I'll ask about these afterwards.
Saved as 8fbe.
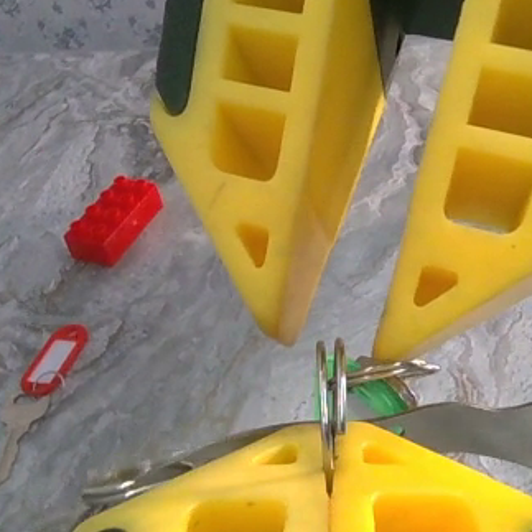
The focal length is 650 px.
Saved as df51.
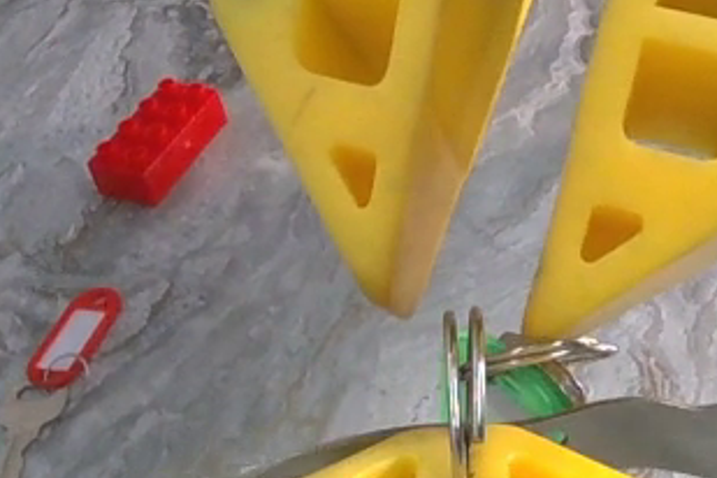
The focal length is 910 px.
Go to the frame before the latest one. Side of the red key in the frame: left.
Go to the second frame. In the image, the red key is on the left.
